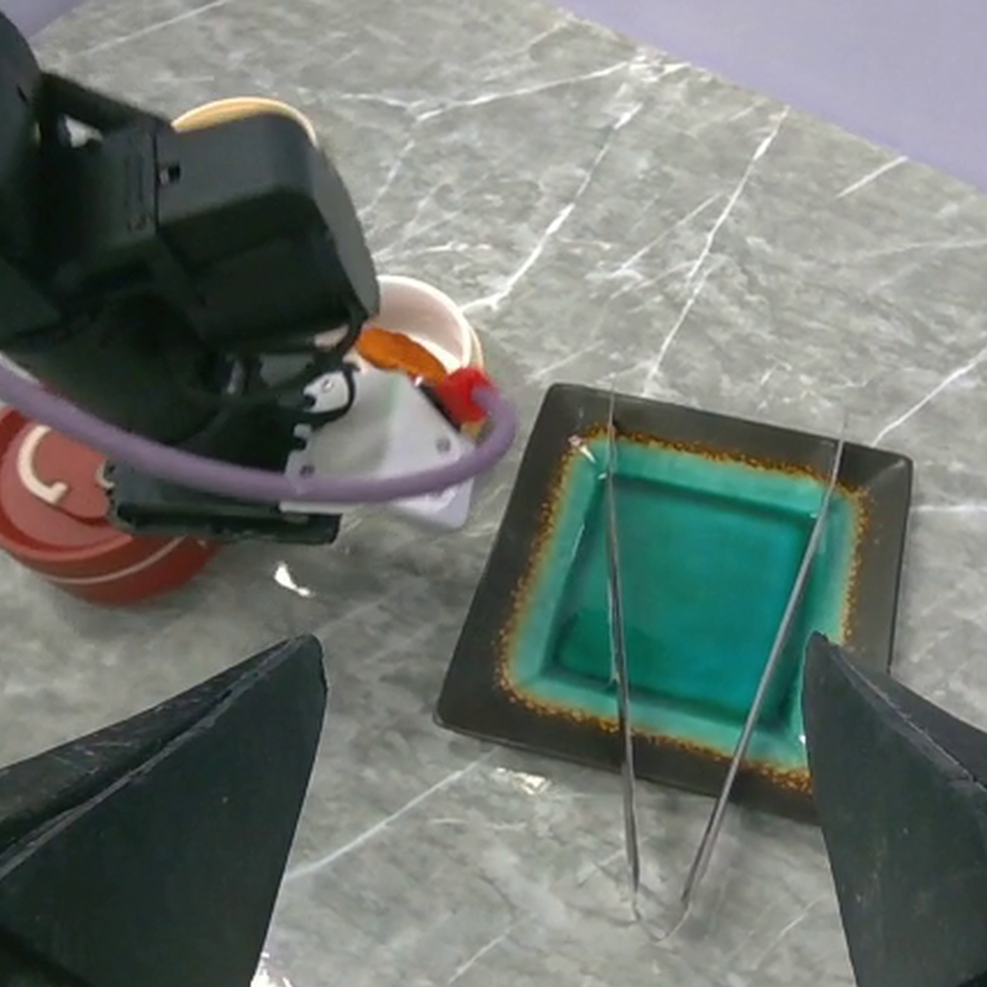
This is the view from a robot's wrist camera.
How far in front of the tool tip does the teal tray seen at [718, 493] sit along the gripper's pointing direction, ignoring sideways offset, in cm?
25.8 cm
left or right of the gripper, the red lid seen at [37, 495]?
Left
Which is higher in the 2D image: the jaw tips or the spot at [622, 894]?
The jaw tips
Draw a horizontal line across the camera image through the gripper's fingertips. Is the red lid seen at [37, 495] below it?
No
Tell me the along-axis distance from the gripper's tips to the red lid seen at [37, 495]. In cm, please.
22.0 cm
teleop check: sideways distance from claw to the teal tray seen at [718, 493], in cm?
Right: 7.3 cm
